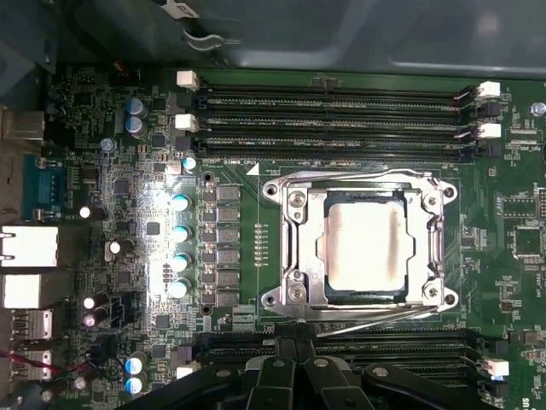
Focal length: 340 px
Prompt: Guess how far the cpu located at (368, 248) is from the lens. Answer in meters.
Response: The depth is 0.169 meters.

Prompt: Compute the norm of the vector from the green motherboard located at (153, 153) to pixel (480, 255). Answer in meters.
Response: I get 0.182 meters.

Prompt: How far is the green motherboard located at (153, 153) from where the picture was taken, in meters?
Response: Maybe 0.173 meters.

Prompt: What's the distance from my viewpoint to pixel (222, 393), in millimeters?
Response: Roughly 101 millimeters.

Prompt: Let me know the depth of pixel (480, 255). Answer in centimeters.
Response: I'd say 18.1 centimeters.

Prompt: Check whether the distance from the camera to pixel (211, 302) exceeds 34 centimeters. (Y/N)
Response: N

